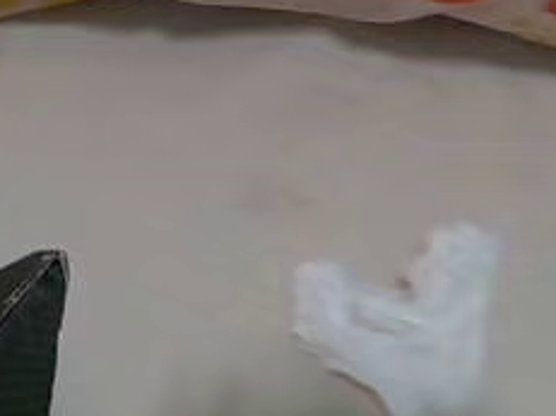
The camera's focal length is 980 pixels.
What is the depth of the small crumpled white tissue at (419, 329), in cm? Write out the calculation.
Actual size ≈ 6.7 cm
Edge pixels: (316, 357), (490, 311)
Size in the image = √((490 - 316)² + (357 - 311)²) = 180 px
Distance from the camera = focal length × actual size / size in the image = 980 × 6.7 / 180 = 36.5 cm
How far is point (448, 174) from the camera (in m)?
0.395
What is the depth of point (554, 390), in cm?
35.2
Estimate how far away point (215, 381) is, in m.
0.352
